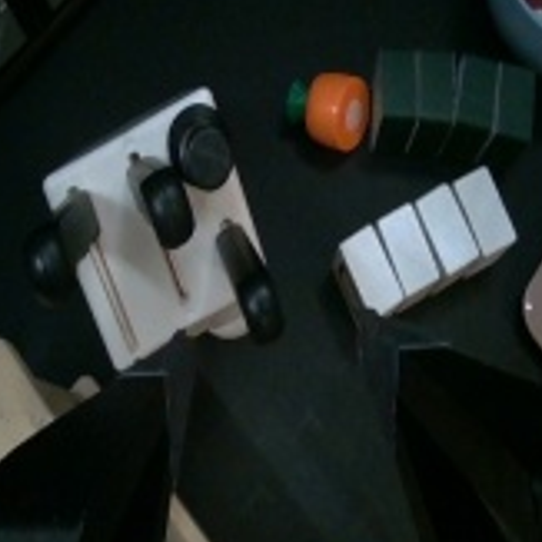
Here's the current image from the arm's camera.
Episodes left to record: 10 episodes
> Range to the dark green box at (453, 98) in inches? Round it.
About 12 inches.
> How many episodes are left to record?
There are 10 episodes left to record.
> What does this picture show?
A dark surface seen from above holds a white toy stove-like block with black knobs, a small orange toy carrot piece, a dark green segmented block and a white segmented block, with dark gripper fingers at the bottom.
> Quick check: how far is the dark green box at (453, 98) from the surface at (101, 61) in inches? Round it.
9 inches or so.
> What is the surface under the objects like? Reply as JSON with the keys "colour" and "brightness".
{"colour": "black", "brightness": "dark"}
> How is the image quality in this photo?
The photo is dim and somewhat blurry.
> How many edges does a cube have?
A cube has 12 edges.
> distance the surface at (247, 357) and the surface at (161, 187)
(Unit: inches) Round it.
7 inches or so.
